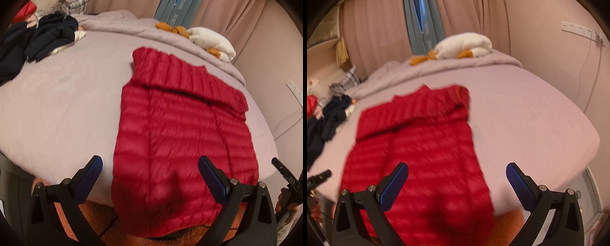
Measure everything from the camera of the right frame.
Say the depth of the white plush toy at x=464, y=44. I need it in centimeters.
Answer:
71.9 cm
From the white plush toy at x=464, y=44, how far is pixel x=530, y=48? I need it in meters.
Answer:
0.801 m
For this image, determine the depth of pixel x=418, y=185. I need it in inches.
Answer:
7.3 in
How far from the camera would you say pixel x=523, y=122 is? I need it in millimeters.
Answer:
289 mm
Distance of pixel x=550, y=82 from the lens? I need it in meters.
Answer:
0.771 m
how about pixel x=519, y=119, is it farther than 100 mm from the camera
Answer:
yes
